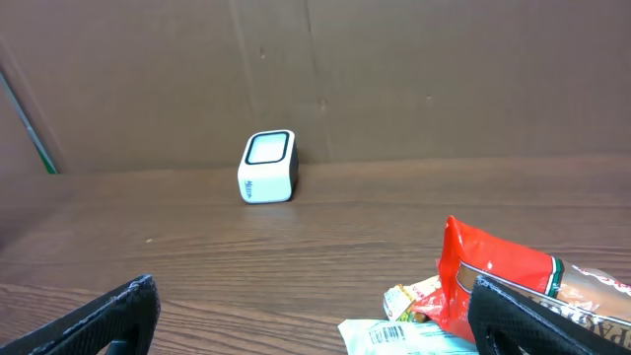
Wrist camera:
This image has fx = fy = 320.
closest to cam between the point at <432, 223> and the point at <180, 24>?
The point at <432, 223>.

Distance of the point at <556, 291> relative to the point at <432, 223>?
Approx. 244 mm.

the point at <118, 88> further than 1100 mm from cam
No.

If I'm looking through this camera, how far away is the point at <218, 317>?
Approx. 335 mm.

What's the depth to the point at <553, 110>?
Approx. 514 mm.

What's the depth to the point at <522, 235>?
Approx. 374 mm.

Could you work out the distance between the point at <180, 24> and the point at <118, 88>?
Approx. 237 mm.

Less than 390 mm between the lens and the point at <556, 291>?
Yes.

